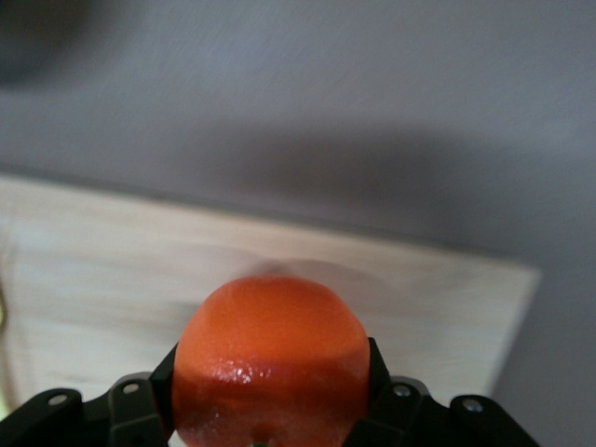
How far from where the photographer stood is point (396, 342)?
0.613ft

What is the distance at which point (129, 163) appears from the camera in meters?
0.172

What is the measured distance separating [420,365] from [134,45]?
20.8 cm

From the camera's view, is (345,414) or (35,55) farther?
(35,55)

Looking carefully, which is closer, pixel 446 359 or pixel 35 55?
pixel 35 55

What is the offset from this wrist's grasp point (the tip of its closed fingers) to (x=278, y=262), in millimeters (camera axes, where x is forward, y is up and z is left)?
(10, 46, 0)

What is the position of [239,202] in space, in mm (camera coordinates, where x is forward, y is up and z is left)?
(178, 12, 30)

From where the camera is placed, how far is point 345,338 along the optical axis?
11.7 cm

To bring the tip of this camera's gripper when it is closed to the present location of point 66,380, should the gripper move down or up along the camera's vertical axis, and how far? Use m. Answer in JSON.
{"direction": "down", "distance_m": 0.022}

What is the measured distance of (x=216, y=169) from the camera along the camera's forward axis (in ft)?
0.568

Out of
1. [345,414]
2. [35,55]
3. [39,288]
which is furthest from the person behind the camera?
[39,288]

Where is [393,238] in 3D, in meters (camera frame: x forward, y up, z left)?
(0.181, -0.006, -0.046)

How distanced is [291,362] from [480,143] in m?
0.133

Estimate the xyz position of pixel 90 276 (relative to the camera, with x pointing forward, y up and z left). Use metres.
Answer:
(0.177, -0.024, 0.104)

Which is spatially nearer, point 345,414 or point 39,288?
point 345,414

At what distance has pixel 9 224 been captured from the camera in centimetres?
17.0

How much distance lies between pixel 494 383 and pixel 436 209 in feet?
0.376

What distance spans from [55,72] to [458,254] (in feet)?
0.673

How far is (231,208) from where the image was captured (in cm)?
17.8

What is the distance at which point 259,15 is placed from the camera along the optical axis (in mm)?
153

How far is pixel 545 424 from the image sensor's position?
8.62 inches

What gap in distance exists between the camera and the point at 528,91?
6.37 inches

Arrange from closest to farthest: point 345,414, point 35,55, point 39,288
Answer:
point 345,414
point 35,55
point 39,288

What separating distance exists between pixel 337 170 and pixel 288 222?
0.034 m

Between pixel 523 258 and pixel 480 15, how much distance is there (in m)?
0.118

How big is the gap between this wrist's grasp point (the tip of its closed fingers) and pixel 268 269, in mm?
44

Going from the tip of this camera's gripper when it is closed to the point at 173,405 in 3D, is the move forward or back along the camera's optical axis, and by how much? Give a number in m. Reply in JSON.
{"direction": "back", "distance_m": 0.049}
